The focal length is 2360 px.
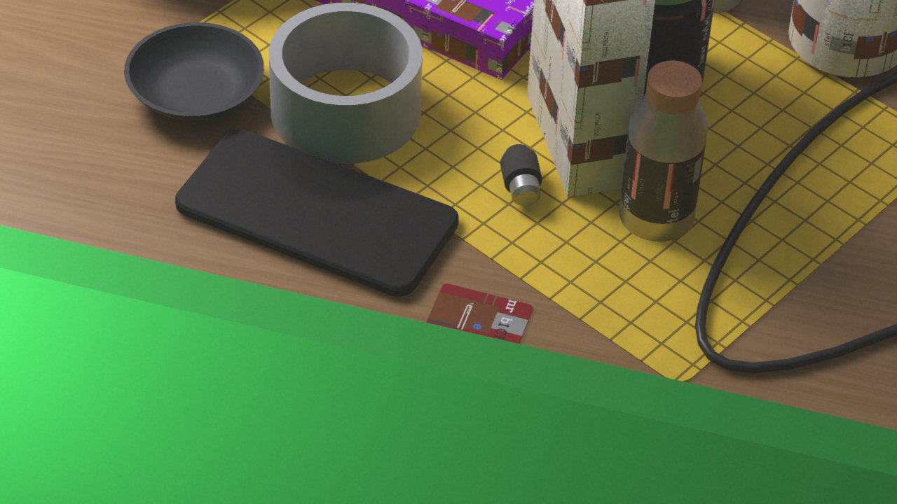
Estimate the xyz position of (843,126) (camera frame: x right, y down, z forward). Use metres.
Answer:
(0.242, -0.077, 1.445)

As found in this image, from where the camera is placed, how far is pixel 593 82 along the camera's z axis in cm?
133.1

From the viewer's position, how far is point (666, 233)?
4.488ft

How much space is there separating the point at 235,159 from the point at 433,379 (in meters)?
0.583

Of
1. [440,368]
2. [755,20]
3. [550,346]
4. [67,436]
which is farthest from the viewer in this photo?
[755,20]

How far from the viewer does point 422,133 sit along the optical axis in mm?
1430

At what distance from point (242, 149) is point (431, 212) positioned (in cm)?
12.3

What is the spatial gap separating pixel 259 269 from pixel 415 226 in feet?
0.308

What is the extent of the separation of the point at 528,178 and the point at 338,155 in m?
0.116

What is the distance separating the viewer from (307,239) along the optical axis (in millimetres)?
1354

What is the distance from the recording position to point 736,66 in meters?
1.480

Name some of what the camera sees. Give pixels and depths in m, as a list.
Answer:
- bowl (194,71): 1.456 m

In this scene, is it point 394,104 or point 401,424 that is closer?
point 401,424

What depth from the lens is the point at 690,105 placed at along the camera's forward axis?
1.308 m

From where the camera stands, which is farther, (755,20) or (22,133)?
(755,20)

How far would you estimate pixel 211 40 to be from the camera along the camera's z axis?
146.2 cm

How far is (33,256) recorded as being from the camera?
0.864 meters

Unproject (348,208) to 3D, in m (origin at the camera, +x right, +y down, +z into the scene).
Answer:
(-0.058, -0.025, 1.372)
